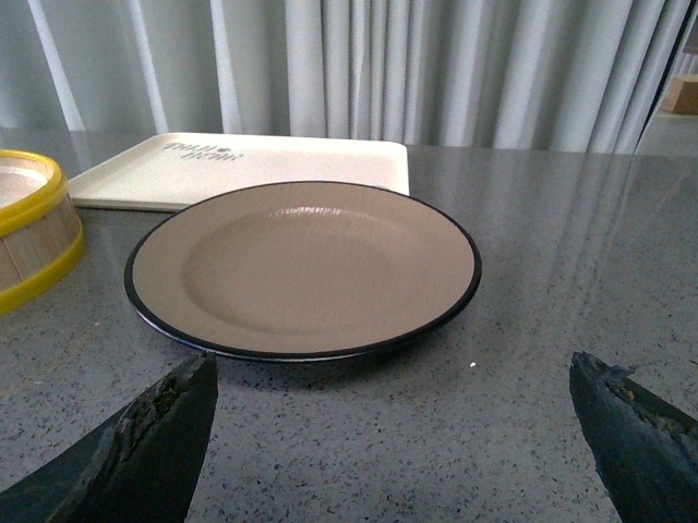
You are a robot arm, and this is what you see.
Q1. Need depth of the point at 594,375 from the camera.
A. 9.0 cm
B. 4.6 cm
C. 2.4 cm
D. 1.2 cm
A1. A

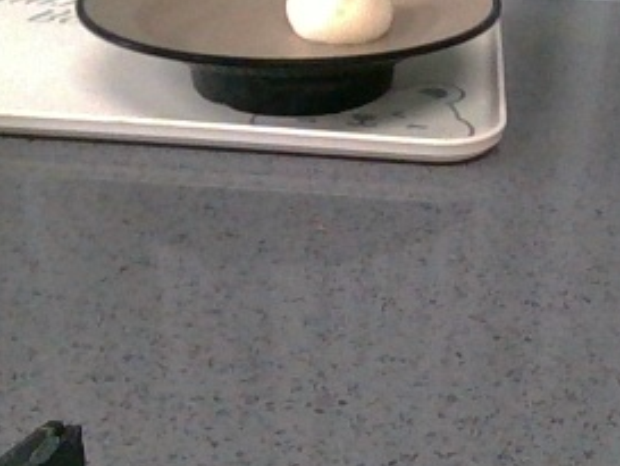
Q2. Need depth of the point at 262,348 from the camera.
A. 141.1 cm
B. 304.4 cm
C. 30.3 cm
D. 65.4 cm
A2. C

